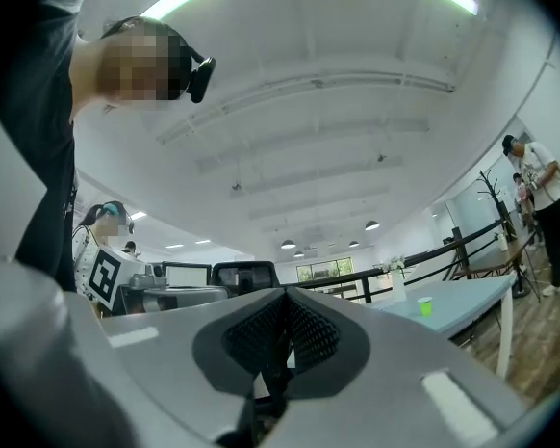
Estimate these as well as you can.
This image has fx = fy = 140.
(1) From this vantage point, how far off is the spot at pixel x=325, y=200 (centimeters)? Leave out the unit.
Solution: 548
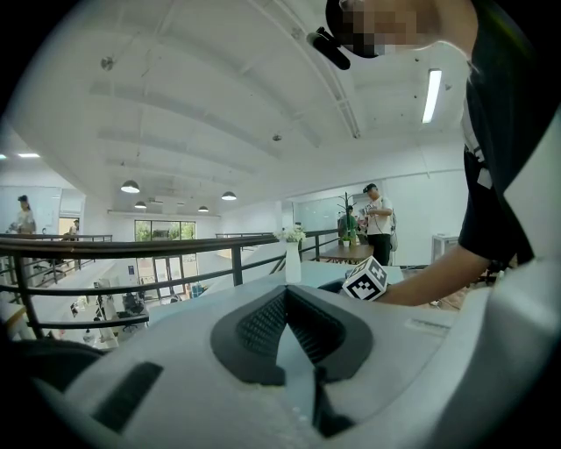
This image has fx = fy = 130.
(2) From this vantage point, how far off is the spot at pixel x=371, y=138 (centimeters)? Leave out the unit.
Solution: 293
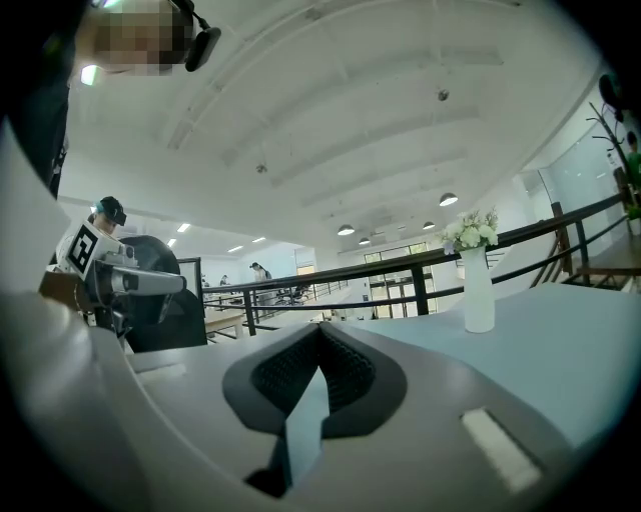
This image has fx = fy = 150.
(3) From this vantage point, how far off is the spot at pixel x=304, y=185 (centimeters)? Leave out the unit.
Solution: 451
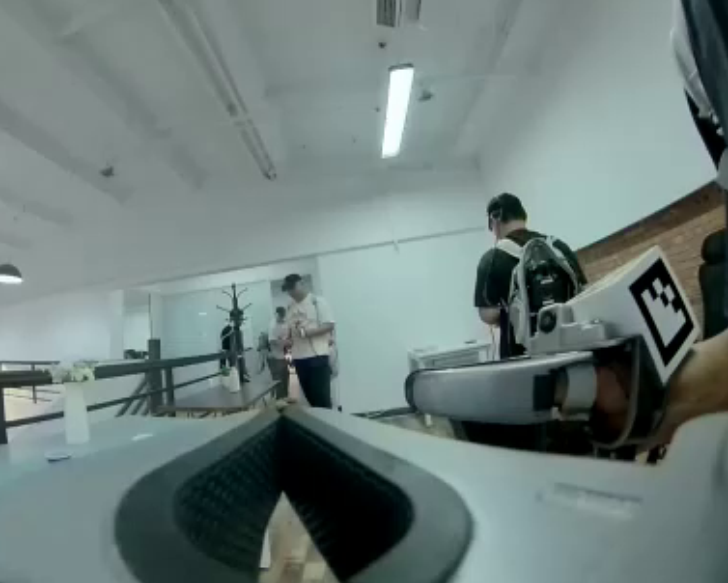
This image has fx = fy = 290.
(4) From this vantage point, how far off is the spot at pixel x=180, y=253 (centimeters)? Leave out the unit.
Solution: 390
